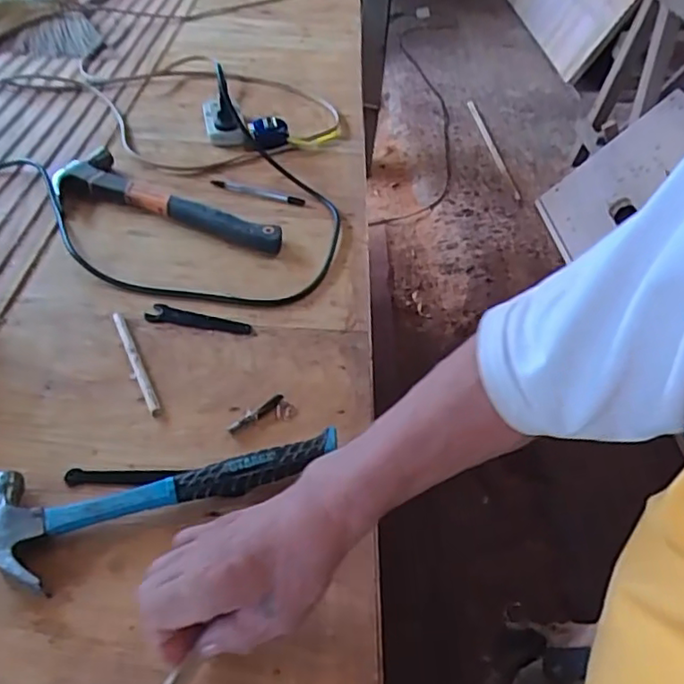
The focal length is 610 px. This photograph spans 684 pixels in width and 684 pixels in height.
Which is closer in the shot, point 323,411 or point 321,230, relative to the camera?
point 323,411

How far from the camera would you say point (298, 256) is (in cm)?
74.8

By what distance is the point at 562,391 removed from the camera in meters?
0.37

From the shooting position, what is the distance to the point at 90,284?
0.68m

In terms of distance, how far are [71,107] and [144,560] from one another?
2.686ft

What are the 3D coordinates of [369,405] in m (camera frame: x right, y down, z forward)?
(0.026, 0.061, 0.583)

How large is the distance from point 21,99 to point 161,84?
22.6 centimetres

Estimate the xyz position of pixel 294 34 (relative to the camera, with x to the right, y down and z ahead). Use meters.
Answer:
(-0.105, -0.690, 1.364)

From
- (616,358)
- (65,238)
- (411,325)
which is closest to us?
(616,358)

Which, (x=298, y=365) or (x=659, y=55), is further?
(x=659, y=55)

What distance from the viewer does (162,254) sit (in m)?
0.73

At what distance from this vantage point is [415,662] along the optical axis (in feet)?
4.12

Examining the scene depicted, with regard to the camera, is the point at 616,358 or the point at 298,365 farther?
the point at 298,365

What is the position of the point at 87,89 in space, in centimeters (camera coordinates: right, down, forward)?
(-43.3, -42.8, 103.3)

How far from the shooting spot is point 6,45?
1.16 m

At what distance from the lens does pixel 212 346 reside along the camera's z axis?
627 millimetres

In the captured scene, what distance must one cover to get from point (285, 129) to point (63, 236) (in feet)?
1.27

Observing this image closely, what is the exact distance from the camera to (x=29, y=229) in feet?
2.43

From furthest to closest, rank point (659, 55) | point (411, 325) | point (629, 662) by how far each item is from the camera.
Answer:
point (659, 55) > point (411, 325) > point (629, 662)

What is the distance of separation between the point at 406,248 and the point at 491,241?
306 mm

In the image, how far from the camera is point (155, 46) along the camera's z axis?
121.1 cm

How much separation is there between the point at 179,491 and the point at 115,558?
2.60 inches

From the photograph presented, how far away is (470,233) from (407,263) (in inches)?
10.35
